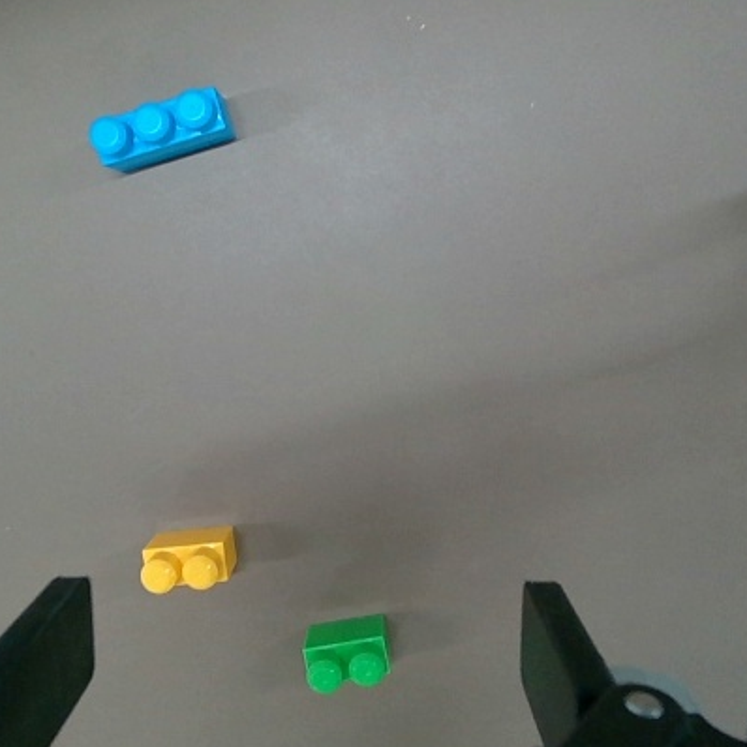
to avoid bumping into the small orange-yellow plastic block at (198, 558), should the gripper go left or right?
Right.
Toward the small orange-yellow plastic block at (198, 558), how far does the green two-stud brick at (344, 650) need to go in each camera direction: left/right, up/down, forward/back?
Left 0.107 metres, up 0.075 metres, back 0.016 metres.
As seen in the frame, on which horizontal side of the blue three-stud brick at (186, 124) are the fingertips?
Right.
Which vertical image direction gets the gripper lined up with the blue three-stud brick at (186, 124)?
Up.
